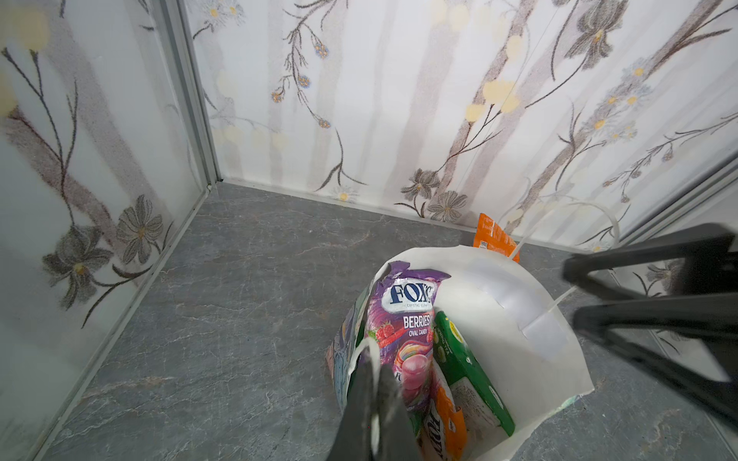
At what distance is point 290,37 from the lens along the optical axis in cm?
43.0

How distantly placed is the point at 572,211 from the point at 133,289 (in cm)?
97.7

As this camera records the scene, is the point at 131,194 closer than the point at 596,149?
Yes

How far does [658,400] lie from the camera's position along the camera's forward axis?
1.766 feet

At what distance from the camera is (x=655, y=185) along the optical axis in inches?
26.09

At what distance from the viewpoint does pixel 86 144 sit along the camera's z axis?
0.331 m

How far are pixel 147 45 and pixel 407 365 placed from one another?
22.13 inches

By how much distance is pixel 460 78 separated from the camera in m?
0.494

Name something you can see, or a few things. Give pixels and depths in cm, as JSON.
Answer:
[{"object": "orange snack", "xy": [493, 237], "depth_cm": 66.3}]

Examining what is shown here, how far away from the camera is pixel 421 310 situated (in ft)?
0.834

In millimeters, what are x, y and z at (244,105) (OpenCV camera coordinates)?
(-255, -226, 503)

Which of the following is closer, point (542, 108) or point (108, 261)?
point (108, 261)

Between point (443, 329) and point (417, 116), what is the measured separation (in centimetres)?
40.5

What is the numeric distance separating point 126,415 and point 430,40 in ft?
2.195

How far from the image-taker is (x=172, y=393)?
13.23 inches

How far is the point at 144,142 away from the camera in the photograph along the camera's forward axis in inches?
16.70

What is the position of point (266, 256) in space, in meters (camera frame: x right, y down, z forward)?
(-0.209, 0.050, 0.497)

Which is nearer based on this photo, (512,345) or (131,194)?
(512,345)
